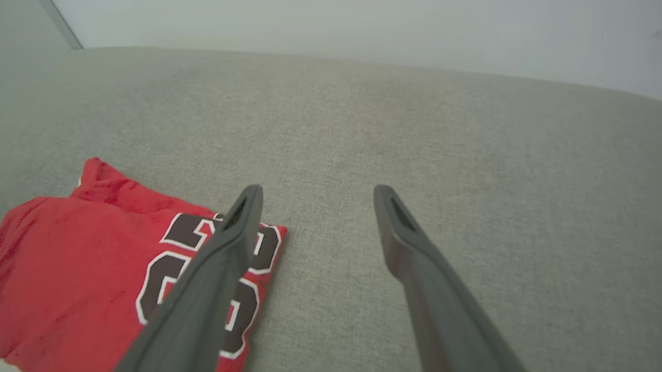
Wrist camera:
the spot at [549, 226] depth from viewpoint - 0.230 m
camera depth of the spot at [428, 200] - 0.244 m
the spot at [331, 182] depth value - 0.257 m
camera proximity the spot at [17, 64] vs the spot at [276, 282] - The spot at [276, 282]
the spot at [346, 251] camera depth - 0.217 m
distance camera to the spot at [526, 195] - 0.248 m
